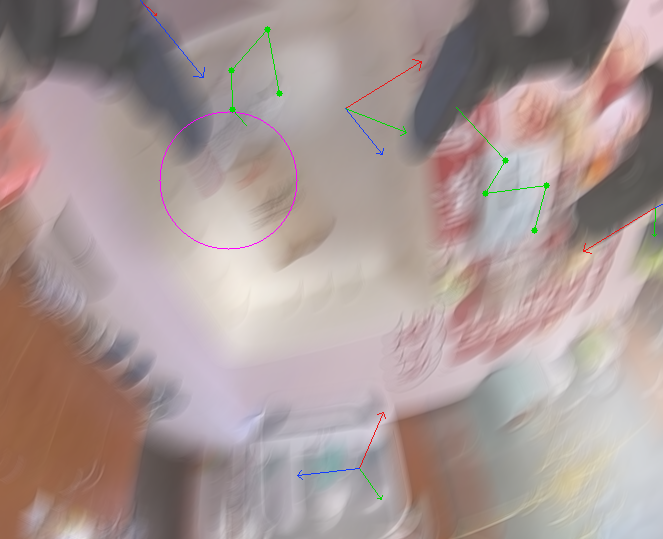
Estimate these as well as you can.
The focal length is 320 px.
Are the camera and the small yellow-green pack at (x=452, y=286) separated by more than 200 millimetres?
Yes

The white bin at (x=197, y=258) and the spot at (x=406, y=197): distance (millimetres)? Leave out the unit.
224

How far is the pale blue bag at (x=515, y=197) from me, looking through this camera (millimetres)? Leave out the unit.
315

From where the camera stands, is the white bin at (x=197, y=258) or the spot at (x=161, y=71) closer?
spot at (x=161, y=71)

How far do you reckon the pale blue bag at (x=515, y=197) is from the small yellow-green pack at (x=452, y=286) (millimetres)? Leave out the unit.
149

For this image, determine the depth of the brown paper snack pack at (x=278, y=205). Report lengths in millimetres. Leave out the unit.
311

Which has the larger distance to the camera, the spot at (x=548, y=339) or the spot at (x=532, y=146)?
spot at (x=548, y=339)

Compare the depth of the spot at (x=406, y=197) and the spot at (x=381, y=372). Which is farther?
spot at (x=381, y=372)

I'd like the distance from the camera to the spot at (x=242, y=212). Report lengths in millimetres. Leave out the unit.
325

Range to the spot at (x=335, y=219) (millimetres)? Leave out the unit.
344

